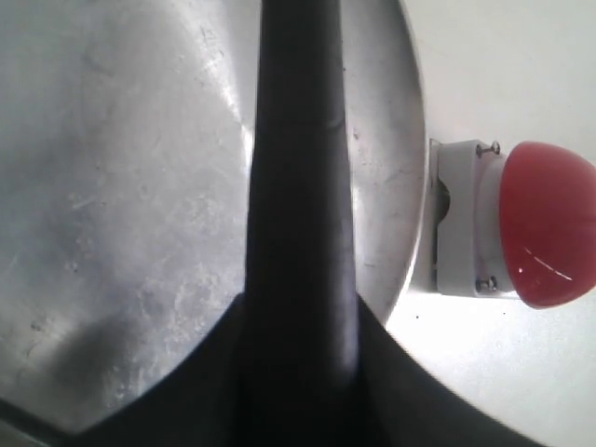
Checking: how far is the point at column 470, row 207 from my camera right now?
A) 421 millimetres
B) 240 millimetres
B)
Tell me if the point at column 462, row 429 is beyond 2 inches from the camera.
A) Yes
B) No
A)
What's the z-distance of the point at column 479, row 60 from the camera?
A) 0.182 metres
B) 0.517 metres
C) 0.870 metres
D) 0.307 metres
D)
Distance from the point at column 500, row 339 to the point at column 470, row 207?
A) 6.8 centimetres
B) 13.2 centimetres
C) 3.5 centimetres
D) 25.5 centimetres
B)
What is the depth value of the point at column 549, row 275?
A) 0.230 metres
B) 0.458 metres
A)
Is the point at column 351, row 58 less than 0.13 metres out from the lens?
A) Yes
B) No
B)
